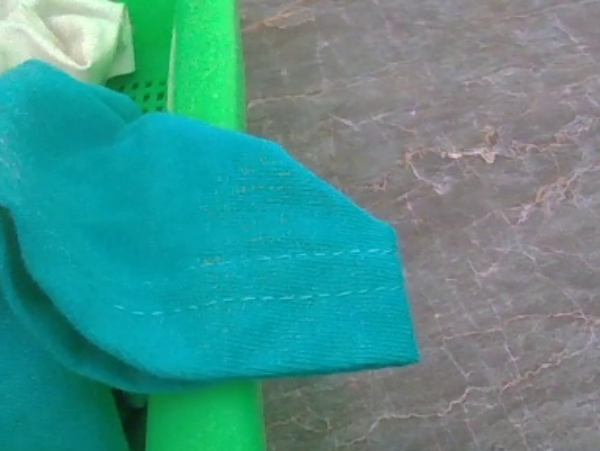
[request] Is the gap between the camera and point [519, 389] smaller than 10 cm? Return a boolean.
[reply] False
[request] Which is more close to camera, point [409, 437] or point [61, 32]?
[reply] Point [409, 437].
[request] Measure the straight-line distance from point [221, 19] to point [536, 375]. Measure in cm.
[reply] 13.2 cm.
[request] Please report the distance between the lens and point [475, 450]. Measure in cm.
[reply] 16.6 cm.
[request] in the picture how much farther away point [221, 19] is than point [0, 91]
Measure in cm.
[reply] 4.6 cm.
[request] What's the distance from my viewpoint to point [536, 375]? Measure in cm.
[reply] 17.7 cm.
